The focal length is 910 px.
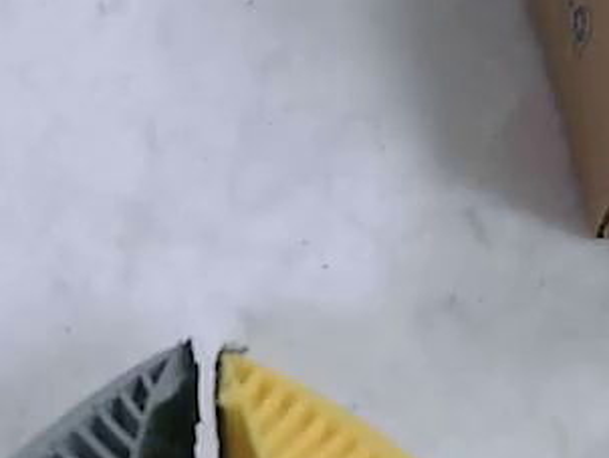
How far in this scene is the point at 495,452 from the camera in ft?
0.57

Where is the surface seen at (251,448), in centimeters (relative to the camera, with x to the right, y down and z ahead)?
(-0.7, 2.8, 11.6)

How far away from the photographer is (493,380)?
181mm

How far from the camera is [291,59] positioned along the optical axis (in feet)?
0.72

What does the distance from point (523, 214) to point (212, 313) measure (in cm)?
7.0

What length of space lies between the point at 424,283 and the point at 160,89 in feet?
0.25

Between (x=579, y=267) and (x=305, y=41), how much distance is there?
0.08 metres

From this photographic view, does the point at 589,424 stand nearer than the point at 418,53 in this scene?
Yes

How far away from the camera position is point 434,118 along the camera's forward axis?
0.21 metres

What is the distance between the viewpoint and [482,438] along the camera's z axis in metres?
0.18

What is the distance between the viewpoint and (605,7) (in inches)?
7.04

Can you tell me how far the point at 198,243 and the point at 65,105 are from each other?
49mm

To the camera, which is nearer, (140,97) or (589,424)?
(589,424)

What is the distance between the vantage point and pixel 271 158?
0.20 meters

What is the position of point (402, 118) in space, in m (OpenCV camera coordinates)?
(0.023, -0.026, 0.211)

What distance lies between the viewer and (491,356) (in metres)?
0.18

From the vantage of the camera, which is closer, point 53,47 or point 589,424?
point 589,424

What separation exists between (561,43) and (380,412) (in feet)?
0.30

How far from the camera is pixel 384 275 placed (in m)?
0.19

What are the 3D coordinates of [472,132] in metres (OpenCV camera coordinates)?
(0.039, -0.022, 0.209)
